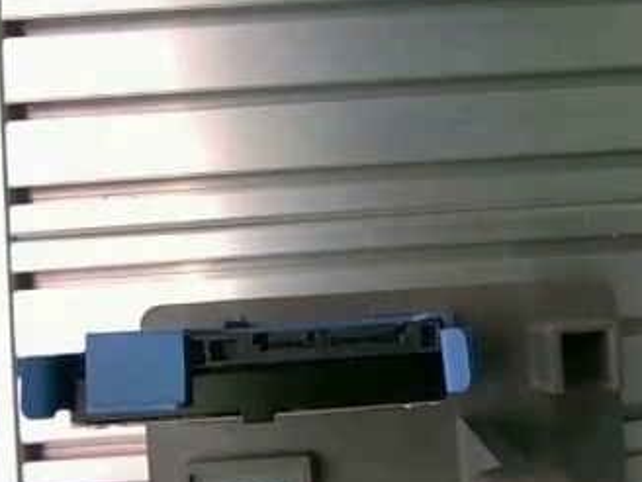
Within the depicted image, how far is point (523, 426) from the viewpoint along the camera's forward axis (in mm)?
341

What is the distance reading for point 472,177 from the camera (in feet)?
1.19

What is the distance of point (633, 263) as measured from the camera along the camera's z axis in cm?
35.0

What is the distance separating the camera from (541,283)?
0.35 m

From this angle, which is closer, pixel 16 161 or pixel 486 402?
pixel 486 402

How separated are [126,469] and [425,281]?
6.41 inches

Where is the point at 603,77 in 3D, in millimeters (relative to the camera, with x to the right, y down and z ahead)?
(134, -78, 361)

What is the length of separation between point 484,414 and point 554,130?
0.14m

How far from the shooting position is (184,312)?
360 millimetres

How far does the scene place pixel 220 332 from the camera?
212mm

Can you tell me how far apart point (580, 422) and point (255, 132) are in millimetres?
202

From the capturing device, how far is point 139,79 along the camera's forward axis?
14.93 inches

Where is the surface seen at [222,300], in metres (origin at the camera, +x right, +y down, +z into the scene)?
(-0.045, 0.028, 0.364)

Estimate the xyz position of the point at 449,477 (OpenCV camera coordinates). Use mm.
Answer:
(58, 107, 340)

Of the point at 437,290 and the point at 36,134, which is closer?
the point at 437,290

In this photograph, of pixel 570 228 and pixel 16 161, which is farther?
pixel 16 161

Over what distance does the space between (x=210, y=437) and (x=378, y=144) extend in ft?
0.51

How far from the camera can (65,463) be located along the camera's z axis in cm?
36.4

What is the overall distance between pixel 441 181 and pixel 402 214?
24mm

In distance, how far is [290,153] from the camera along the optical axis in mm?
369

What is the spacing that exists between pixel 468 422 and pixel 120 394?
18.7cm
